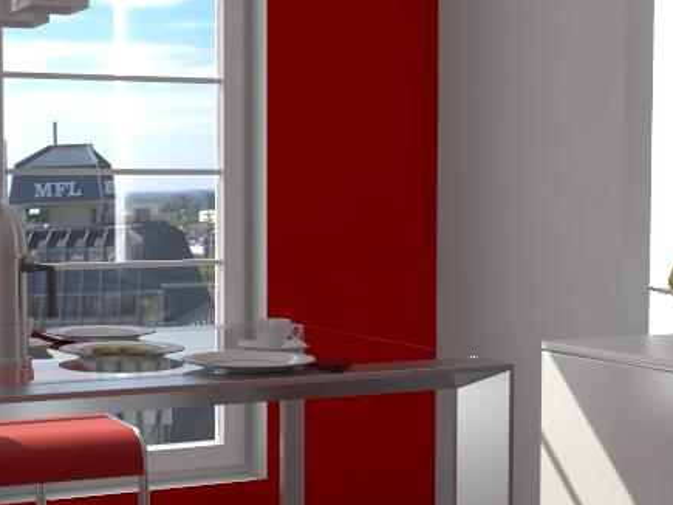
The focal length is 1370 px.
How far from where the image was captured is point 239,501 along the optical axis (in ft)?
15.3

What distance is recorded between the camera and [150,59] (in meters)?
4.56

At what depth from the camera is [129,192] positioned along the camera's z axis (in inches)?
179

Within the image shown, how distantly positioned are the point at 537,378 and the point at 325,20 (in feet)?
4.59

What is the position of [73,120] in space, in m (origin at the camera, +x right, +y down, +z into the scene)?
(-0.86, -0.43, 4.44)

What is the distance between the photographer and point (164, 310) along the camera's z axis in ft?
15.2

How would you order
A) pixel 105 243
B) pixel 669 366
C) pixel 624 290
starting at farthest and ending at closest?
pixel 105 243, pixel 624 290, pixel 669 366

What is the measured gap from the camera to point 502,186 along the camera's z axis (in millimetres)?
4690

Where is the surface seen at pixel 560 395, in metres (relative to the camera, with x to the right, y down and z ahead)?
(0.59, 0.38, 3.71)

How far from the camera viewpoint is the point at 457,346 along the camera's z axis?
4.93 meters

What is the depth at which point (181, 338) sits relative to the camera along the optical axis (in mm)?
2628

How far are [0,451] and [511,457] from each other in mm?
1195

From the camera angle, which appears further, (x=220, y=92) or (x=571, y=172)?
(x=220, y=92)

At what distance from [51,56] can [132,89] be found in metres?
0.30

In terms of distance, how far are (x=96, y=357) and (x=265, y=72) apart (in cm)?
253

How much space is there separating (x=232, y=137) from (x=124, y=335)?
2.13m

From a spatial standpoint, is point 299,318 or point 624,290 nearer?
point 624,290

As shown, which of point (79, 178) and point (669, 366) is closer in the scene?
point (669, 366)

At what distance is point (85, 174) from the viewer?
4.46 meters

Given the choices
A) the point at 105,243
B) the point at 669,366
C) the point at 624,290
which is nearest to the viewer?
the point at 669,366

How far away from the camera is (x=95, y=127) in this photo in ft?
14.7

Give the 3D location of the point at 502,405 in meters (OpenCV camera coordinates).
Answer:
(0.27, 0.25, 2.30)

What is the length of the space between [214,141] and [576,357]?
5.26ft
